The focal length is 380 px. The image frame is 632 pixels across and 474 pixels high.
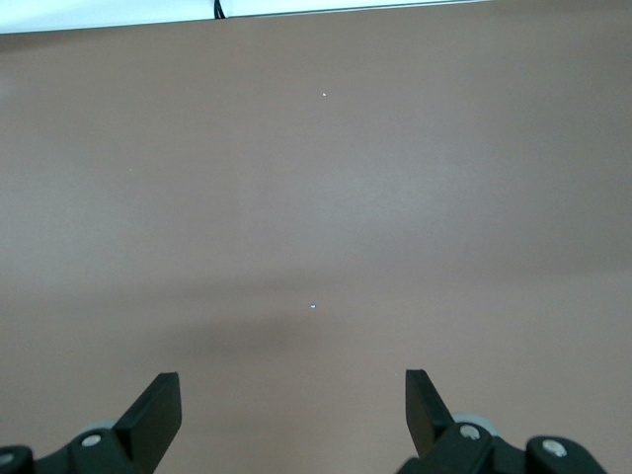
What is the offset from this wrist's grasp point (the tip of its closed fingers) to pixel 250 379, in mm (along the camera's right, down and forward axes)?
(-103, 177, 475)

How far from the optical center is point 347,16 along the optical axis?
62.0 cm

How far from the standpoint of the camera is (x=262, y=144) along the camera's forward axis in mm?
628

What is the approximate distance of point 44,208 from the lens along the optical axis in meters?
0.639

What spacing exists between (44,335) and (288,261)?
1.429 ft

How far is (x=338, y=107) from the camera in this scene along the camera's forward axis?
0.624 metres

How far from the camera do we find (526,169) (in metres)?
0.620

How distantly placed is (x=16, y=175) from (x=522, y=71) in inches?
33.80

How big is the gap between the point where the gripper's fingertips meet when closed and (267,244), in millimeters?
478

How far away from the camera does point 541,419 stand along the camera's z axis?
0.629m

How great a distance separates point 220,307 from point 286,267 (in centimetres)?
13.0

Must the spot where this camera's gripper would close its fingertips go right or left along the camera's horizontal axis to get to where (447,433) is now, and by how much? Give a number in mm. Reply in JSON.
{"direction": "right", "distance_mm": 47}

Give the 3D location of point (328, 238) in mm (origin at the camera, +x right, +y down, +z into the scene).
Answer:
(16, 0, 631)

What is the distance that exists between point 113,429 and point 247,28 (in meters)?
0.653

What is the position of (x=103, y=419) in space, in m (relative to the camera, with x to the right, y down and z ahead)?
(-0.366, 0.307, 0.643)

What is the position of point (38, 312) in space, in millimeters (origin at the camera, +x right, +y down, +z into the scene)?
(-477, 126, 643)

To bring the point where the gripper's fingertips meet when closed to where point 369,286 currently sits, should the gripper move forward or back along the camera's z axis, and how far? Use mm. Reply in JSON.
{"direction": "forward", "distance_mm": 468}

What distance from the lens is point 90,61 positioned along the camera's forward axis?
63.1 cm

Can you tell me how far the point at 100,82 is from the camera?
63.1 cm

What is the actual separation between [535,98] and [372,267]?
0.382 metres

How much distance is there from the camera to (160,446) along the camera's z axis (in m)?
0.130

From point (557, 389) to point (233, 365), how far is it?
540 mm
